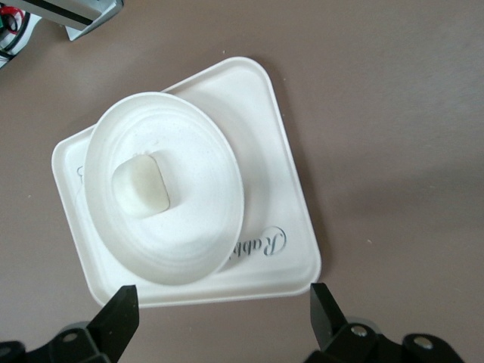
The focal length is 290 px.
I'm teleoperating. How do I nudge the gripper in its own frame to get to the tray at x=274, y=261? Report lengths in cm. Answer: 4.2 centimetres to the right; 2.9 centimetres down; 11.3 centimetres forward
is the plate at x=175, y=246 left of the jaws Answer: yes
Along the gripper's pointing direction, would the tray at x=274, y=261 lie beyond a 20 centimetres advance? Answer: no
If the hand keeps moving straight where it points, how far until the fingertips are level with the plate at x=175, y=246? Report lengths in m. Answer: 0.159 metres
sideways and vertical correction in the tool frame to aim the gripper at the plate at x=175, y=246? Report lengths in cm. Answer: 6.3 centimetres to the left; 2.9 centimetres down
